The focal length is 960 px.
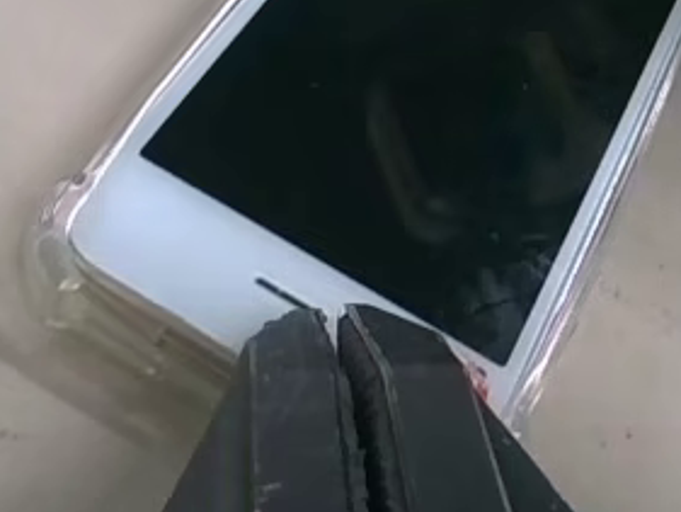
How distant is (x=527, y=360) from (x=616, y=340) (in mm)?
16

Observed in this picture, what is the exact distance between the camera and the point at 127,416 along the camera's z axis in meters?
0.101

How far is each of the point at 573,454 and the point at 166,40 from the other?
7.2 cm

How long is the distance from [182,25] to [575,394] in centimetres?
6.8

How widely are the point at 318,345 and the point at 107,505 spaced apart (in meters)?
0.029

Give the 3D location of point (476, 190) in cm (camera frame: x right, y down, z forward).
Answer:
(1.7, -0.8, 12.3)

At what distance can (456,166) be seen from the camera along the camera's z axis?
12.4 centimetres

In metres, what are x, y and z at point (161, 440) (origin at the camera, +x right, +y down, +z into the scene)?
(-0.019, 0.020, 0.100)

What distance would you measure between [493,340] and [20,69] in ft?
0.219

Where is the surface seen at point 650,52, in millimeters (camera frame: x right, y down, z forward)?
(45, -29, 145)

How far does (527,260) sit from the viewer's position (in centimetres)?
12.1

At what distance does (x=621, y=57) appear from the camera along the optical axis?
0.475 ft

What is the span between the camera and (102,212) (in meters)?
0.105

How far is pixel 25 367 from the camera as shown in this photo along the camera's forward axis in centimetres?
10.1

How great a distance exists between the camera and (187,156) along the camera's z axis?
114mm

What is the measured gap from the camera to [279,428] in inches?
2.81

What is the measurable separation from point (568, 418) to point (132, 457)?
2.01 inches

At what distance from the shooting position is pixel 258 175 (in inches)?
4.54
